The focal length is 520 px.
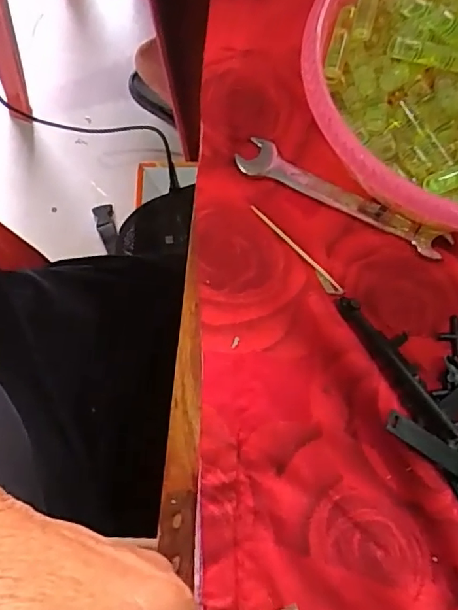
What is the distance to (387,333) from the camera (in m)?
0.256

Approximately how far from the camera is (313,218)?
0.271m

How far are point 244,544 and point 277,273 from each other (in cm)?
12.4

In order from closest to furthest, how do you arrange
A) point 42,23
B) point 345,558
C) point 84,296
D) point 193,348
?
point 345,558
point 193,348
point 84,296
point 42,23

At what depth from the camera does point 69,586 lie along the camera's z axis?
134mm

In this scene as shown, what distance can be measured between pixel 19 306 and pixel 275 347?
0.177 m

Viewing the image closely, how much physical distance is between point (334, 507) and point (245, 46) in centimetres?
25.0

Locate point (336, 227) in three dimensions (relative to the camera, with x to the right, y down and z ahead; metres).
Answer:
(0.056, -0.040, 0.269)

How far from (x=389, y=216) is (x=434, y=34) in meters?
0.087

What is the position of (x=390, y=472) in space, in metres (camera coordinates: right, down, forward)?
(0.073, 0.076, 0.239)

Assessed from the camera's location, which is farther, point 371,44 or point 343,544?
point 371,44

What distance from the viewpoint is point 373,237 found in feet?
0.884

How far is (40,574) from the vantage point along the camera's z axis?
13.3 centimetres

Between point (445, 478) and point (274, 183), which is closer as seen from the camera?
point (445, 478)

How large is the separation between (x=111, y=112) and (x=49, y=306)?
61.2 cm

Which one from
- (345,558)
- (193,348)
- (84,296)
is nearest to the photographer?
(345,558)

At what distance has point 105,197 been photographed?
807 millimetres

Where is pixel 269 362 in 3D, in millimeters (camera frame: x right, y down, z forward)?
(19, 27, 249)

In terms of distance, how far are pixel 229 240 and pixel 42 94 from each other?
2.424 feet

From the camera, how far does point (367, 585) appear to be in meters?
0.224

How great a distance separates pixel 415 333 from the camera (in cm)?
25.7

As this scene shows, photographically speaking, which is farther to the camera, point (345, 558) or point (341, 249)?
point (341, 249)

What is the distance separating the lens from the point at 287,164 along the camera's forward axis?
27.3 cm
